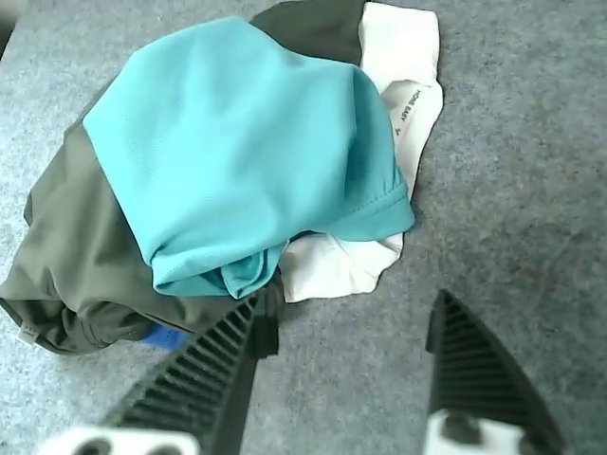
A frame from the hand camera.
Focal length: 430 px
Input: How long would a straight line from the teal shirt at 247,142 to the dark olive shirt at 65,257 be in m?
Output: 0.129
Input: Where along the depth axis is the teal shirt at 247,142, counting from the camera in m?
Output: 0.214
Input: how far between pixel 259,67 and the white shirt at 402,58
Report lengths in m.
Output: 0.122
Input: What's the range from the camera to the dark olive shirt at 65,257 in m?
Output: 0.249
